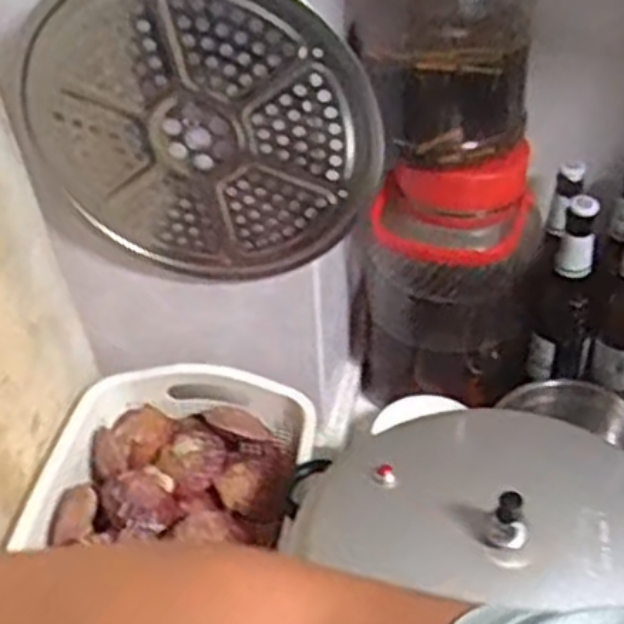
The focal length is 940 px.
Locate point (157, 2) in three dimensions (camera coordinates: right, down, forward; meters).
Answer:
(-0.108, -0.215, 0.694)

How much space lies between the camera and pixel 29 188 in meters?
0.802

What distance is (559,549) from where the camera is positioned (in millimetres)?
628

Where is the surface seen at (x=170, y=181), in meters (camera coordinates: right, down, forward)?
(-0.116, -0.106, 0.800)

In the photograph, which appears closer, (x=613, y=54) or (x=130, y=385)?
(x=130, y=385)

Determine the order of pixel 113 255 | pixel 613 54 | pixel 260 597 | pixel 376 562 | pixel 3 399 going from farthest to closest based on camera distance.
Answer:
pixel 613 54
pixel 113 255
pixel 3 399
pixel 376 562
pixel 260 597

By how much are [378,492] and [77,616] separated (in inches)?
13.92

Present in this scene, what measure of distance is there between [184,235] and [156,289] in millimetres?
89

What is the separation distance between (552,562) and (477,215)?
0.359 m

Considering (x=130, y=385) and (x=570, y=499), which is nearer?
(x=570, y=499)

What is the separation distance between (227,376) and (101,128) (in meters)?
0.250

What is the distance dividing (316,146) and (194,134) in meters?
0.097

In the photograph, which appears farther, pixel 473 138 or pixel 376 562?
pixel 473 138

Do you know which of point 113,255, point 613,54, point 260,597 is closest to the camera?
point 260,597

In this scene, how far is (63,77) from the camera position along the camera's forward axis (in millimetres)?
749

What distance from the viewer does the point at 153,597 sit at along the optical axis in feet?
1.186

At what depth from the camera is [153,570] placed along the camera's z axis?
36.6 centimetres

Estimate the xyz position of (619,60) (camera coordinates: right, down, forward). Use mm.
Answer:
(338, -275, 1060)

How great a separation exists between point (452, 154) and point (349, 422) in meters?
0.330

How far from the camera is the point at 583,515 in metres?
0.655

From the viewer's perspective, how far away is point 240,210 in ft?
2.651

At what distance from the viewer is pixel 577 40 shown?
3.476 ft

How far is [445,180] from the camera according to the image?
85.9 centimetres
